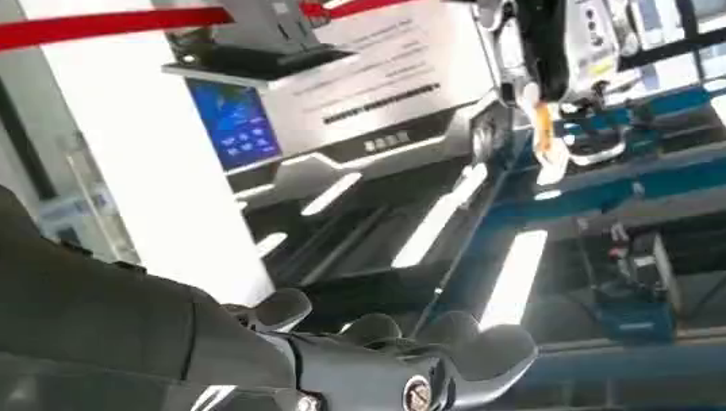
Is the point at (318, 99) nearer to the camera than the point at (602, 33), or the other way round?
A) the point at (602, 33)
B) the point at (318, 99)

A)

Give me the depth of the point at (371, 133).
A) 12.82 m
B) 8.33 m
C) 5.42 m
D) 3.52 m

B)

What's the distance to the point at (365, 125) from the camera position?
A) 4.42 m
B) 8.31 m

B)

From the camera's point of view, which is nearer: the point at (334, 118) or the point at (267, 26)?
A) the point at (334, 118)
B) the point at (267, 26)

B)

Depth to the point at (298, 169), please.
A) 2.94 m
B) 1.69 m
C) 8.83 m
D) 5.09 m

C)

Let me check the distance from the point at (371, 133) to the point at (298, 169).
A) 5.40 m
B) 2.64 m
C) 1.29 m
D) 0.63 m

C)

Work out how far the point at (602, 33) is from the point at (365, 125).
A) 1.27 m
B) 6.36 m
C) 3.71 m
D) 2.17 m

B)

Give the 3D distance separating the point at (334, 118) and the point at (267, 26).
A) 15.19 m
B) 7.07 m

B)

